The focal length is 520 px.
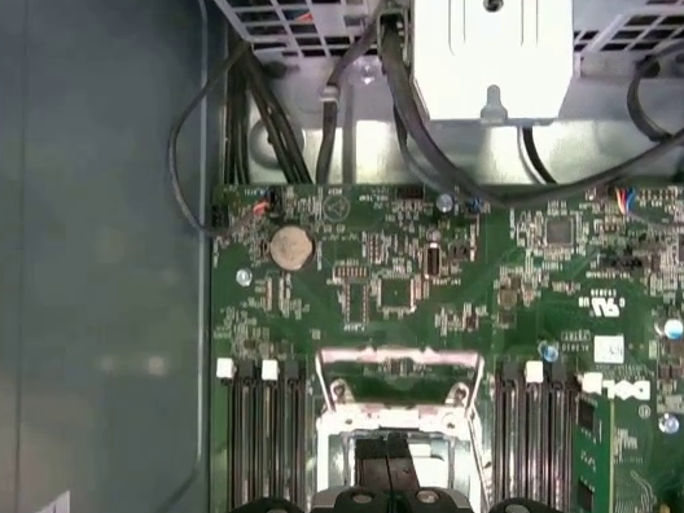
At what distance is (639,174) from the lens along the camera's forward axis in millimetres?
236

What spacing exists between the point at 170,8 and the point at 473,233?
16.1cm

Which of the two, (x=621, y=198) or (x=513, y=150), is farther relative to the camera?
(x=513, y=150)

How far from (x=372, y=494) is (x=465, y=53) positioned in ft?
0.412

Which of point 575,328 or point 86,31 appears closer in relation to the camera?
point 86,31

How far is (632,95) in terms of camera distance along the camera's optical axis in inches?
8.51

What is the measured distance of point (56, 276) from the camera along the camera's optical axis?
0.143 meters

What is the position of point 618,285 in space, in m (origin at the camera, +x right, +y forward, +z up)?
(0.125, 0.228, -0.013)

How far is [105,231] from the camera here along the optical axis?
0.166 meters

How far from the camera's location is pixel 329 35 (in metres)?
0.222

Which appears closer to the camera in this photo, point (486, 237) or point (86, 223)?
point (86, 223)

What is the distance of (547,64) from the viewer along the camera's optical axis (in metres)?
0.152

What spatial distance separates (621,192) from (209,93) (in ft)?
0.623

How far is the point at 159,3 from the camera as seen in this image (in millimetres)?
199

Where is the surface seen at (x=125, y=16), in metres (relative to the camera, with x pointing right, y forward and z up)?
(-0.074, 0.175, 0.082)

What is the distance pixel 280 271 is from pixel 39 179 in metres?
0.123

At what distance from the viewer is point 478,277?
0.771ft

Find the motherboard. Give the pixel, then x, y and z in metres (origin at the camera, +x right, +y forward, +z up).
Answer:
[369,281], at (0.013, 0.241, -0.012)
